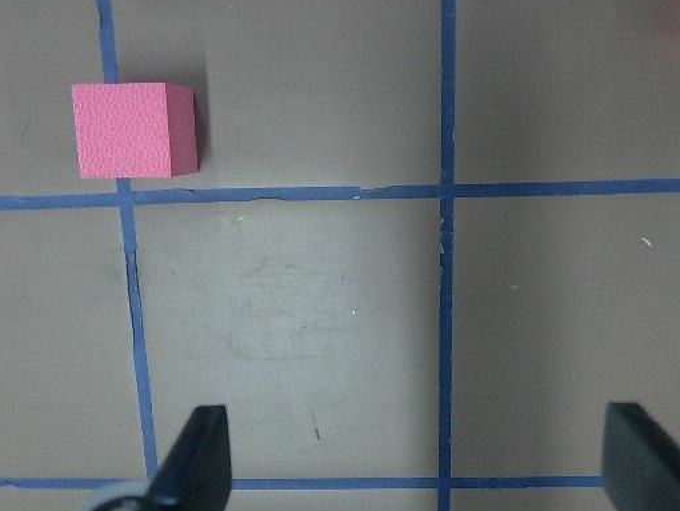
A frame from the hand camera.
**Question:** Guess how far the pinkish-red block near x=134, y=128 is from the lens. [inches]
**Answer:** 15.6 in

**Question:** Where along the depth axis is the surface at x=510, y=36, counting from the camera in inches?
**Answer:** 16.6 in

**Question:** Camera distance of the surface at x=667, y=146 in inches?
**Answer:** 16.8 in

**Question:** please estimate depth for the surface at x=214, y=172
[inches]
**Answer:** 18.0 in

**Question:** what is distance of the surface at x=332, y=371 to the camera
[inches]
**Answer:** 19.0 in

